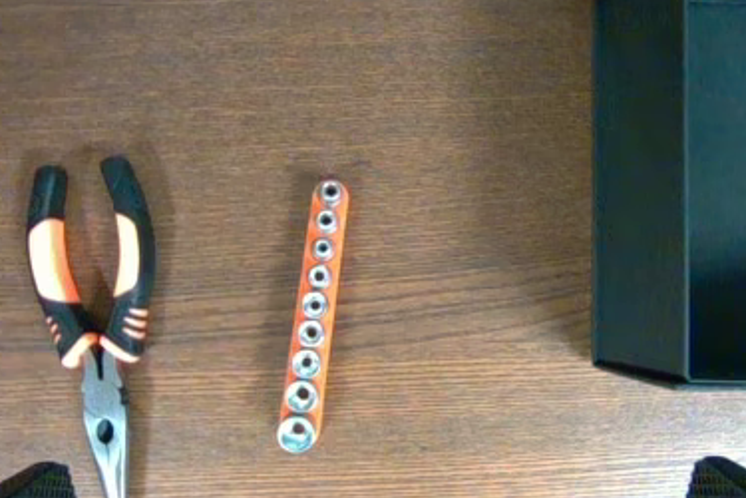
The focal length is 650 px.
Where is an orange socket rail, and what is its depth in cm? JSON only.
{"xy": [329, 214], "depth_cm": 28.8}
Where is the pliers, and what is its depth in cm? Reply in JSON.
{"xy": [90, 347], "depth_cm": 28.2}
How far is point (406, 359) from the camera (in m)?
0.301
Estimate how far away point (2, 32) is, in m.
0.306
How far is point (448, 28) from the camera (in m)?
0.312
